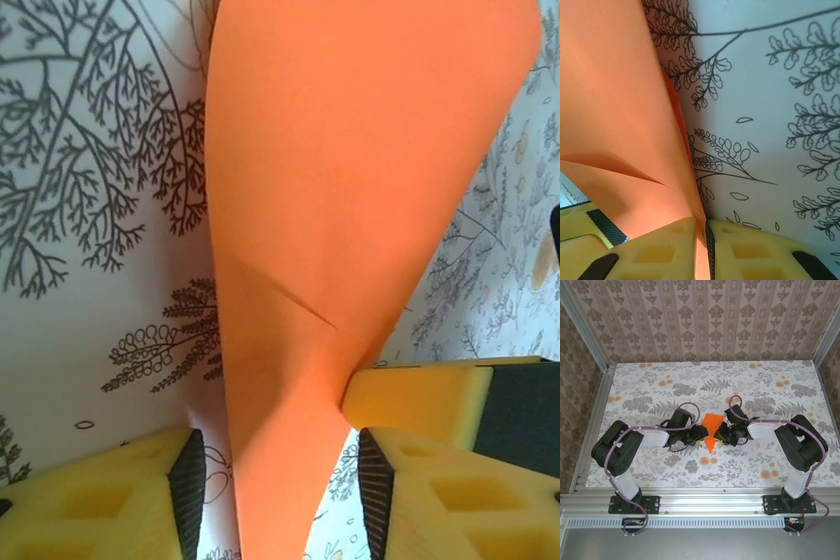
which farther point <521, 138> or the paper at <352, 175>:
Point <521, 138>.
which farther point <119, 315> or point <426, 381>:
Point <426, 381>.
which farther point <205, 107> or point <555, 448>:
Point <555, 448>.
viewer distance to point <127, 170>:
7.1 cm.
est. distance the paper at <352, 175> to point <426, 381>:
5.5 cm.
